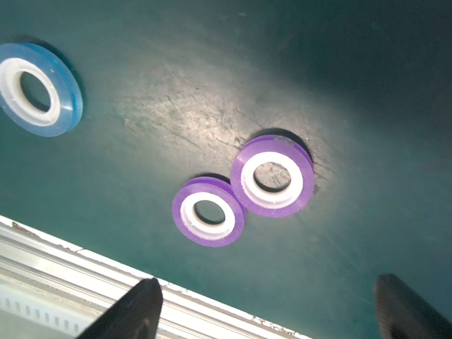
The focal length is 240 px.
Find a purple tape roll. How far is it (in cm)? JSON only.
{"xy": [276, 149], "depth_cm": 14.7}
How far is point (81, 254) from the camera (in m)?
0.218
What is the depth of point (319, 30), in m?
0.125
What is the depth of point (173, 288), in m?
0.221
